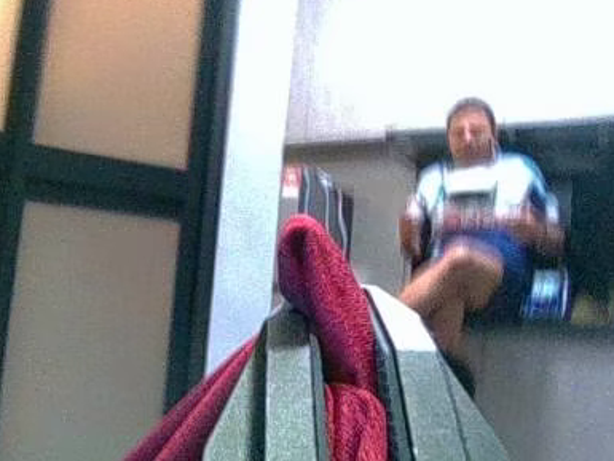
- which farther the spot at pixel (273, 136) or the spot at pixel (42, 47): The spot at pixel (273, 136)
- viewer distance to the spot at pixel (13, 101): 97.2 cm
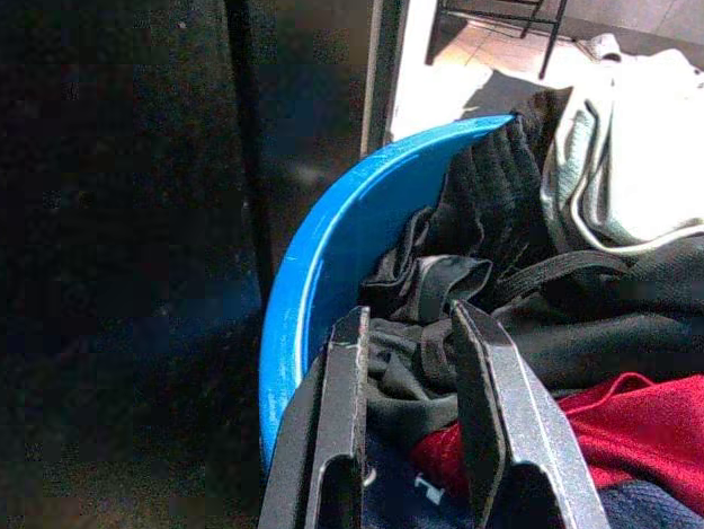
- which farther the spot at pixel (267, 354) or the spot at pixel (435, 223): The spot at pixel (435, 223)
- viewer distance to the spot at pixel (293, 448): 7.3 cm
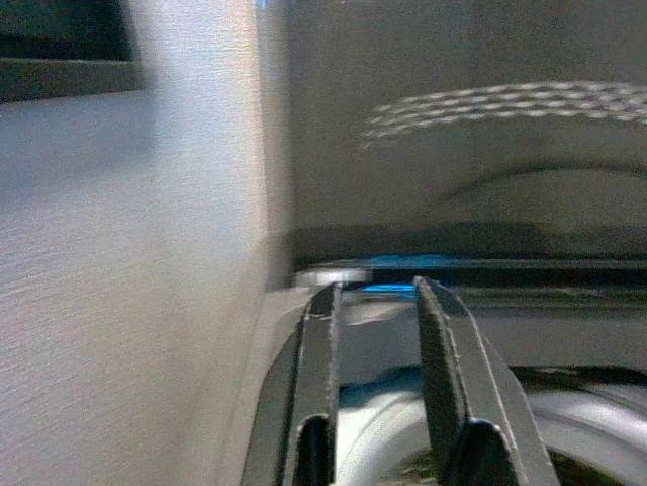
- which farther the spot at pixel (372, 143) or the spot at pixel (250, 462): The spot at pixel (372, 143)
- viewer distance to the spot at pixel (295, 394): 7.3 cm
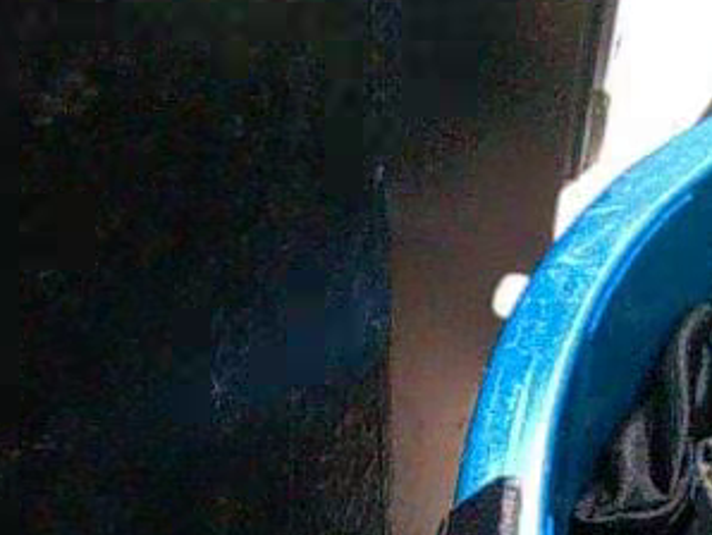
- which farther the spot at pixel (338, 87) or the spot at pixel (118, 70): The spot at pixel (338, 87)
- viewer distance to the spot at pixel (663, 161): 20.4 cm
